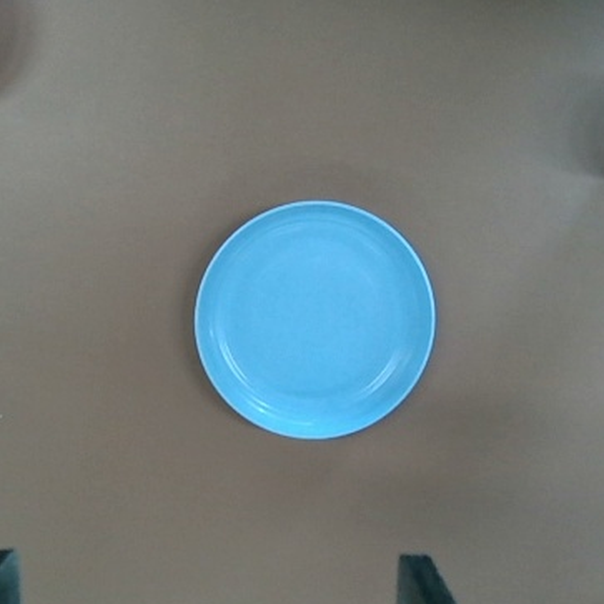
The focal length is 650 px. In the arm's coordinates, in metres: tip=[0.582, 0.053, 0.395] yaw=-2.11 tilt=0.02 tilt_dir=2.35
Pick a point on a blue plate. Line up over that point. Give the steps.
Blue plate: pixel (313, 316)
Going straight down, the gripper lands at: (242, 344)
Offset right in the picture ≈ 0.061 m
Offset up in the picture ≈ 0.023 m
Picture right, in the arm's axes = (cos(yaw), sin(yaw)) = (cos(-2.11), sin(-2.11)) = (-0.513, -0.858)
Picture up, in the arm's axes = (-sin(yaw), cos(yaw)) = (0.858, -0.513)
Move = offset right × picture right + offset up × picture up = 0.061 × (-0.513, -0.858) + 0.023 × (0.858, -0.513) = (-0.012, -0.064) m
Target = tip + move = (0.582, 0.053) + (-0.012, -0.064) = (0.570, -0.011) m
Length of the move = √((-0.012)² + (-0.064)²) = 0.065 m
Lined up already (within 0.02 m)? 0.065 ≥ 0.02, so no
